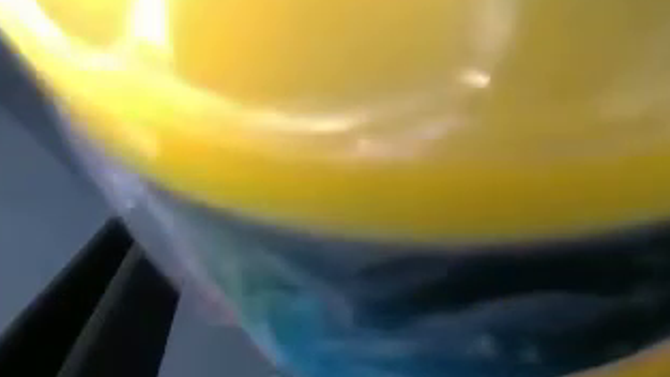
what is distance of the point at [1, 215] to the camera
approx. 31.0 centimetres
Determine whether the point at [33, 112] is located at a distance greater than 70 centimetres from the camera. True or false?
false
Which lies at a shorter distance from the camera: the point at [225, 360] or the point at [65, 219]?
the point at [225, 360]
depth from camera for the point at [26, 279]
approx. 28.7 centimetres
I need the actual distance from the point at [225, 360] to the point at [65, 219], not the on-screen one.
approx. 10.0 centimetres
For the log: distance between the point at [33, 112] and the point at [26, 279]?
approx. 9.4 centimetres
